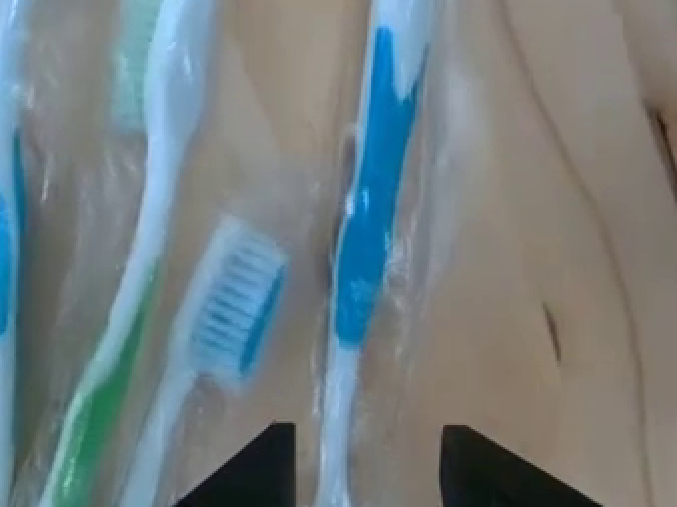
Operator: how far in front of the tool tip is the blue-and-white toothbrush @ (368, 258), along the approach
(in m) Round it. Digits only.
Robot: 0.03
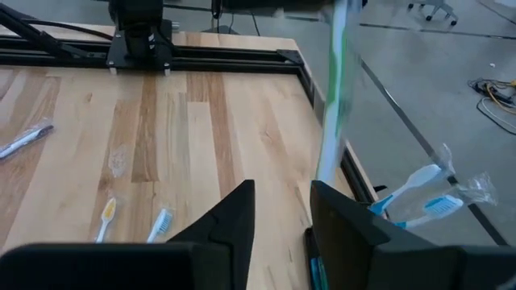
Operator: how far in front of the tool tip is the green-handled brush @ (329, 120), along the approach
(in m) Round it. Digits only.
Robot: 0.04
